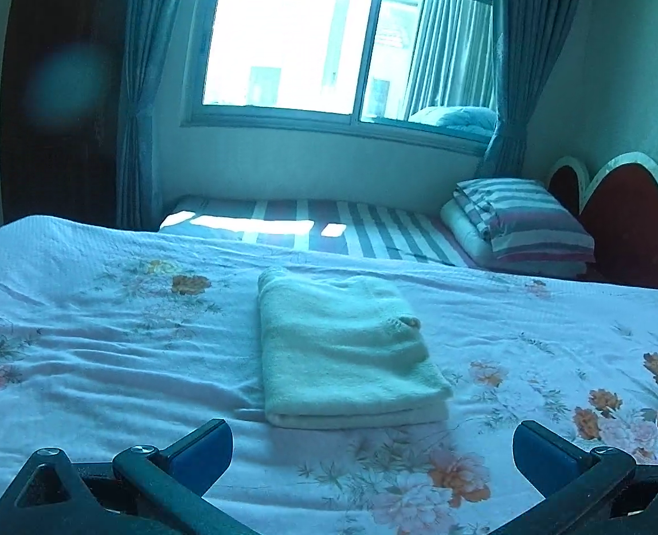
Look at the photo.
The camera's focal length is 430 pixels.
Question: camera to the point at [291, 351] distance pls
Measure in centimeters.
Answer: 43 cm

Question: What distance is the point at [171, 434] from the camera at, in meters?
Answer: 0.35 m

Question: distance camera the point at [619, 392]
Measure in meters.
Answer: 0.46 m

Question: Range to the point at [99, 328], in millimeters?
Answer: 478 mm

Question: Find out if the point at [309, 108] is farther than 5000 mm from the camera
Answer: no

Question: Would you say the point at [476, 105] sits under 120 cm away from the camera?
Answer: no

